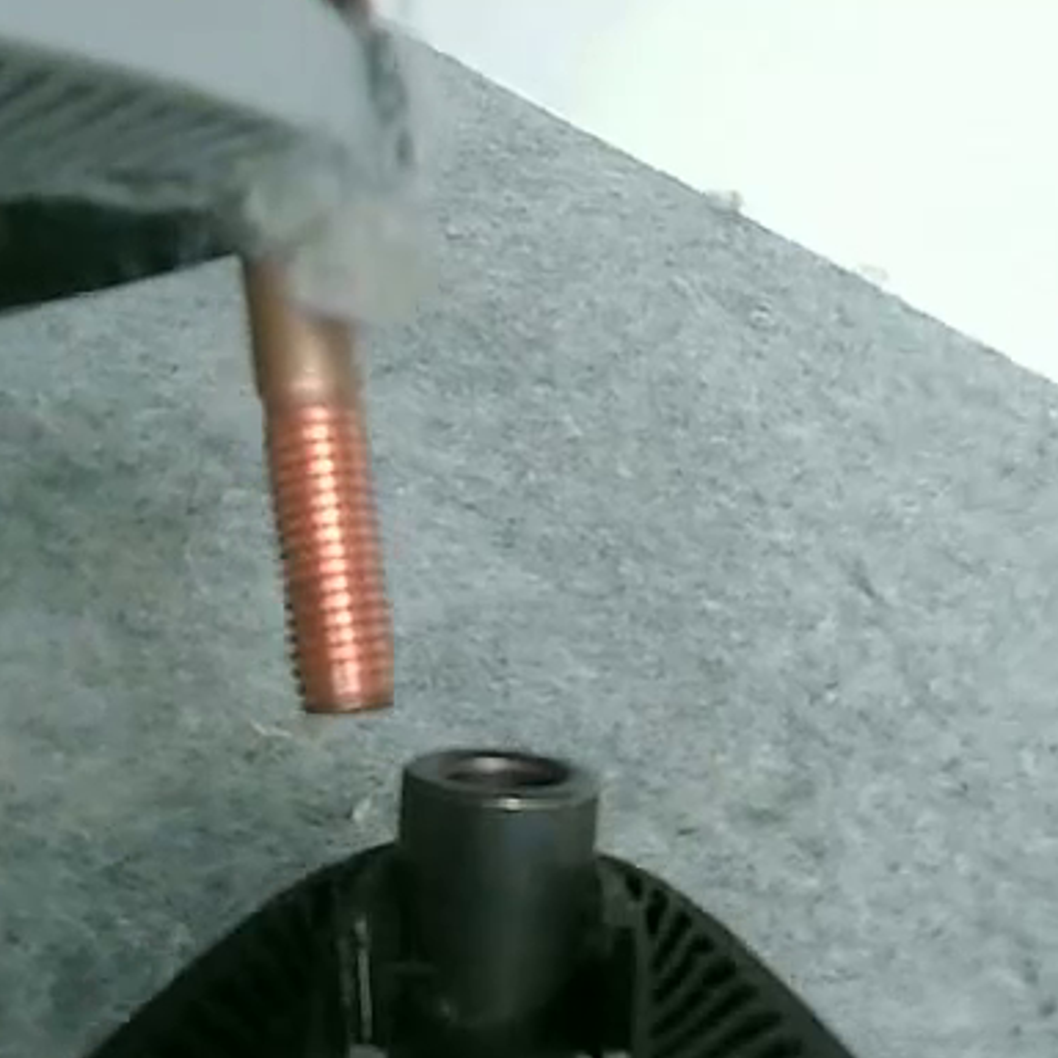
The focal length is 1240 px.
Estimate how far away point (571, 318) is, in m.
0.388
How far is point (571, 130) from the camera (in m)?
0.488
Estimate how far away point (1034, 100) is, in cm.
40.1
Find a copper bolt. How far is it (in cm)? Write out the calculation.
Pixel: (309, 384)
Opposite edges: (297, 306), (351, 713)
Apparent size = sqrt((351 - 297)^2 + (713 - 306)^2) = 411 px
Real size ≈ 3.7 cm
Depth = focal length * real size / apparent size = 1240 * 3.7 / 411 = 11.2 cm
